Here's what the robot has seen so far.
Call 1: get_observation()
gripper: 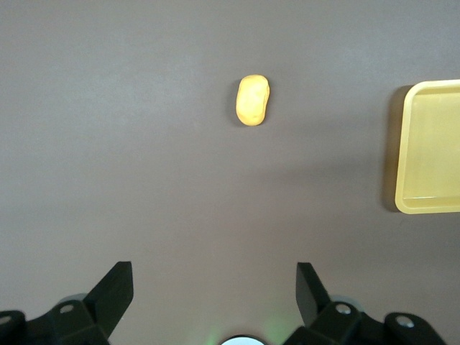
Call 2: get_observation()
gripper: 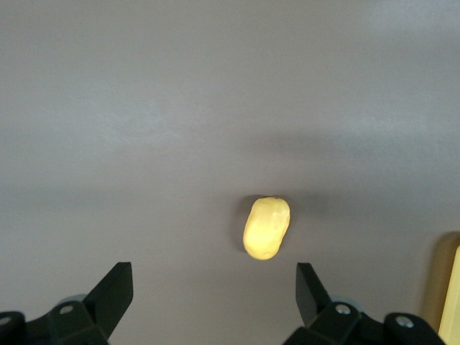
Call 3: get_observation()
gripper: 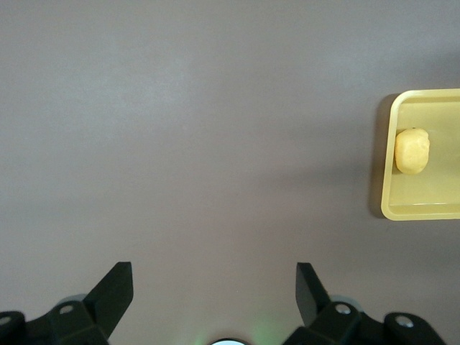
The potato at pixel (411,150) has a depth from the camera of 52.3cm.
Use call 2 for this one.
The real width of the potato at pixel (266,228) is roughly 5.6cm.
